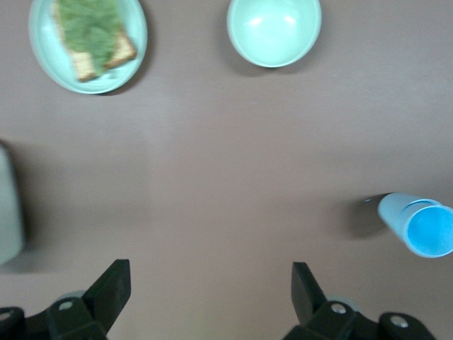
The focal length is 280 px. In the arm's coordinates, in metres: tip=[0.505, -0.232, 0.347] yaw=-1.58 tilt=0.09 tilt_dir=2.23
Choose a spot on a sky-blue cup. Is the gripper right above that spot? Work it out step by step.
Sky-blue cup: pixel (420, 221)
Going straight down, the gripper lands at: (237, 178)
Gap right in the image ≈ 0.309 m
Gap up in the image ≈ -0.066 m
Image right, in the arm's axes = (cos(yaw), sin(yaw)) = (cos(-1.58), sin(-1.58)) = (-0.009, -1.000)
Image up, in the arm's axes = (-sin(yaw), cos(yaw)) = (1.000, -0.009)
Move = gap right × image right + gap up × image up = 0.309 × (-0.009, -1.000) + (-0.066) × (1.000, -0.009) = (-0.069, -0.308) m
New position = tip + move = (0.505, -0.232) + (-0.069, -0.308) = (0.436, -0.540) m
Length of the move = √((-0.069)² + (-0.308)²) = 0.316 m
Lined up (within 0.02 m)? 0.316 ≥ 0.02, so no
